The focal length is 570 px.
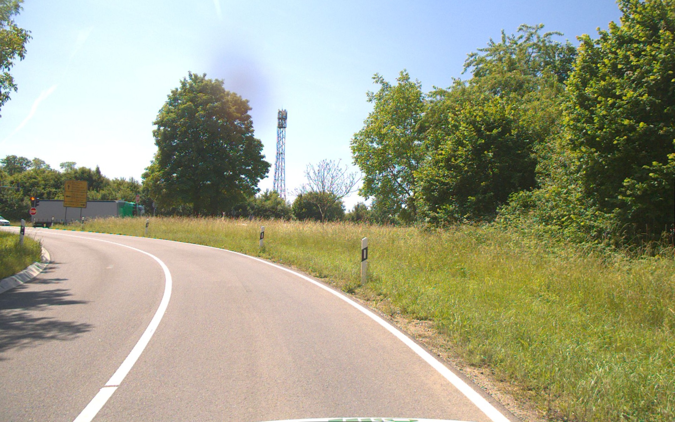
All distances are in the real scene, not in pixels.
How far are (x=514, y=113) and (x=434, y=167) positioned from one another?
362 centimetres

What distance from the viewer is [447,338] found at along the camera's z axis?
7117mm

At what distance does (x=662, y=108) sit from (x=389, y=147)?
2130cm

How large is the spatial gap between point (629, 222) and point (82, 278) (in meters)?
12.3

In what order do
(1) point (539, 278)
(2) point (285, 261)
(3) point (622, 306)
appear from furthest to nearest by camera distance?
(2) point (285, 261) > (1) point (539, 278) > (3) point (622, 306)

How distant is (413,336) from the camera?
6925mm

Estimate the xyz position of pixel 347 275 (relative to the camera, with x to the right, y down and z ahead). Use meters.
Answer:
(0.10, 1.52, 13.38)

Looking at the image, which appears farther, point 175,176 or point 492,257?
point 175,176

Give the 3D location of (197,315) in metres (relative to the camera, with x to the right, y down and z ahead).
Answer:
(-2.10, 1.49, 8.17)

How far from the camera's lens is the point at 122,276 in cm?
1327

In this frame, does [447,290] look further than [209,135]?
No

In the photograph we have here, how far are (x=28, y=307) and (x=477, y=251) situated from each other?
927cm

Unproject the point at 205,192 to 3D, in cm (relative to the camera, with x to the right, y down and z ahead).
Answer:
(-1287, -135, 5291)

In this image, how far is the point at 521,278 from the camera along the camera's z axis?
10.7 metres

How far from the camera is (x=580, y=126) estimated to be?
1265 cm

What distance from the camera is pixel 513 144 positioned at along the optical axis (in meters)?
20.5

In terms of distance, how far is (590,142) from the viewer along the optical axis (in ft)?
41.7

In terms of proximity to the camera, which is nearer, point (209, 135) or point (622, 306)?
point (622, 306)

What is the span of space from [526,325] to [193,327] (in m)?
4.18

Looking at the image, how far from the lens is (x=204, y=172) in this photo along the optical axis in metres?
52.4

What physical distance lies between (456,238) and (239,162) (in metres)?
44.6

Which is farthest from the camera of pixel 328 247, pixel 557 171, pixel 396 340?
pixel 328 247

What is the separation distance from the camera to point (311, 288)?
11.3m
